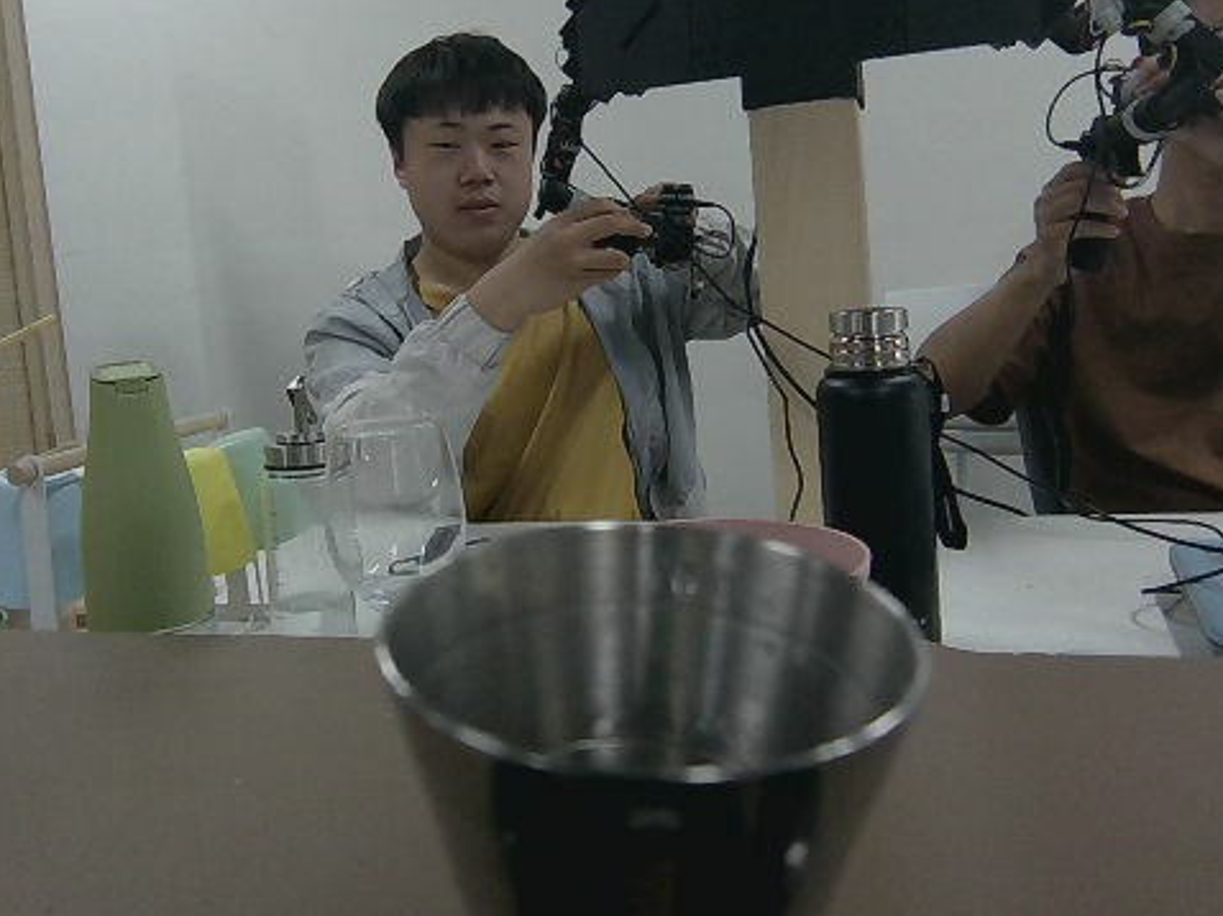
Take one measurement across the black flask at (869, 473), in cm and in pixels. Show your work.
Actual size ≈ 6.7 cm
Opposite edges: (821, 475), (931, 472)
Apparent size = √((931 - 821)² + (475 - 472)²) = 110 px
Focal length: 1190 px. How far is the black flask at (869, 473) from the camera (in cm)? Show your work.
Distance = focal length · actual size / apparent size = 1190 · 6.7 / 110 = 72.5 cm
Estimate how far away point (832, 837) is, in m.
0.224
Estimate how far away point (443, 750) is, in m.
0.226
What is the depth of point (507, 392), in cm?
139.8
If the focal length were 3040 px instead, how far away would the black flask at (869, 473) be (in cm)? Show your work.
Distance = focal length · actual size / apparent size = 3040 · 6.7 / 110 = 185.2 cm
